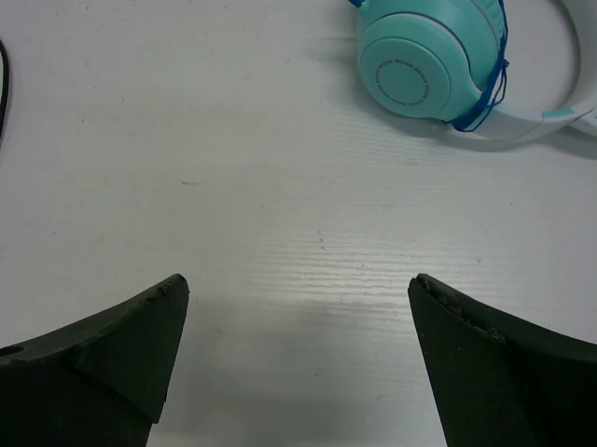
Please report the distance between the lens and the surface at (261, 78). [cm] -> Around 26.1 cm.
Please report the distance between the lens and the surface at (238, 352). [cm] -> Around 22.0 cm.
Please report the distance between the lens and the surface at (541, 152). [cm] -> Around 24.7 cm.
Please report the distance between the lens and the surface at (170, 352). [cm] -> Around 12.7 cm.
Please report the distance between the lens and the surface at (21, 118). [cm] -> Around 25.5 cm.
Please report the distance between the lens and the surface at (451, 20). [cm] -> Around 19.0 cm.
